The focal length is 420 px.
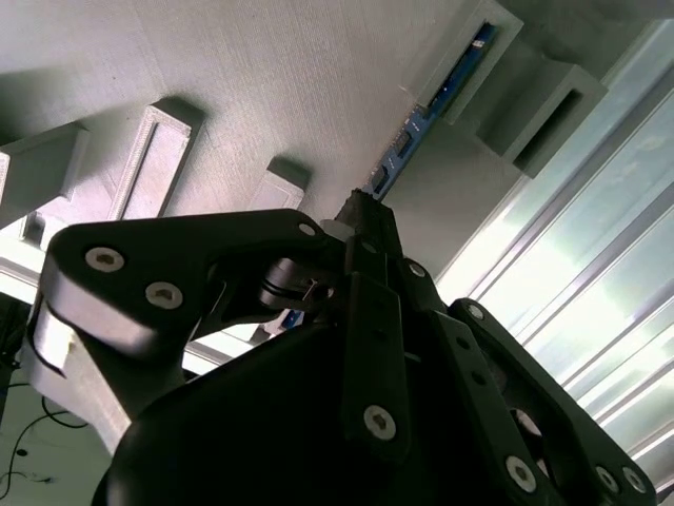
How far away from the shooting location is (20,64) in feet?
0.50

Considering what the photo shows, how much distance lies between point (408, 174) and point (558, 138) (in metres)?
0.06

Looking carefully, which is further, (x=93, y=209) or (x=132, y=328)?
(x=93, y=209)

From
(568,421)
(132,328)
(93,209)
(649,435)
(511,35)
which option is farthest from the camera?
(649,435)

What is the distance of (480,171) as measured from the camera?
0.553 feet

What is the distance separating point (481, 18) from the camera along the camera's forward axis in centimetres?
12.2

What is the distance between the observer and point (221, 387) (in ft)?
0.22

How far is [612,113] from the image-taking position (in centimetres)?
16.2

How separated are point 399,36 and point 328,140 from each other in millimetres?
45

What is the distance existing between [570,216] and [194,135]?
162 millimetres

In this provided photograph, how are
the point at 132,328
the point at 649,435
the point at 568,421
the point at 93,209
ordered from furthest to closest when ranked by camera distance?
the point at 649,435 > the point at 93,209 > the point at 568,421 > the point at 132,328

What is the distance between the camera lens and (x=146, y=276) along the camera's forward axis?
0.08 m

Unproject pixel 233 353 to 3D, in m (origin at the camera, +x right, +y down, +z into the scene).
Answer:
(-0.056, 0.057, 0.229)

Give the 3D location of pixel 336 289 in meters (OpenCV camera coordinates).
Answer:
(0.000, 0.010, 0.102)

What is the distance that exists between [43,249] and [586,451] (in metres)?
0.23

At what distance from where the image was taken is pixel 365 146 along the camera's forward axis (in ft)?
0.54

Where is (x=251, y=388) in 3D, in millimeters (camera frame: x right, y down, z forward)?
(-14, 23, 70)

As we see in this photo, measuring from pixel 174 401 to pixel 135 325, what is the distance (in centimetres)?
1.4

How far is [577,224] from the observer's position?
0.18 m

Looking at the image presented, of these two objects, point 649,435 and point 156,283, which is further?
point 649,435

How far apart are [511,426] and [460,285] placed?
5.05 inches

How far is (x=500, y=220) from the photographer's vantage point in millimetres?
184

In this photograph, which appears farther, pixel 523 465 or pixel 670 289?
pixel 670 289
